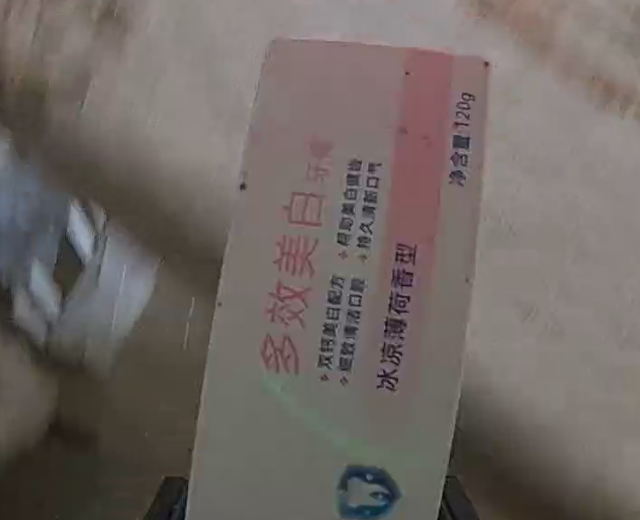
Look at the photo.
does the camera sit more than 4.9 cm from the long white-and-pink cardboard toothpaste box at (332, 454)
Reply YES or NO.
YES.
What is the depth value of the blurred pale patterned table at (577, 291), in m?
0.311 m.
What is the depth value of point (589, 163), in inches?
14.0 in.
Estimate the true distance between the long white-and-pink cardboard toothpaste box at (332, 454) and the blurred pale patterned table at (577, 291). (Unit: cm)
26.8 cm.
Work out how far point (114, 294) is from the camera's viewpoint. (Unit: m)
0.980 m.
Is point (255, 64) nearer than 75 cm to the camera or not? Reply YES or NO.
YES.
